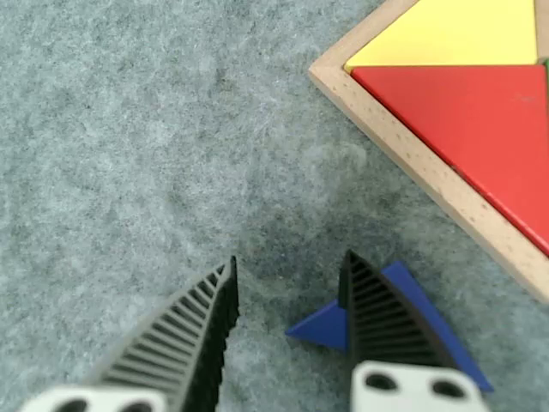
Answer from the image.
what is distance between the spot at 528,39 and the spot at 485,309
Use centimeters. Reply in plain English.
The distance of the spot at 528,39 from the spot at 485,309 is about 9.4 centimeters.
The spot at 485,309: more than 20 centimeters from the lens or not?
no
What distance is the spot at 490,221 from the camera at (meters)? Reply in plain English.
The camera is separated from the spot at 490,221 by 0.125 meters.
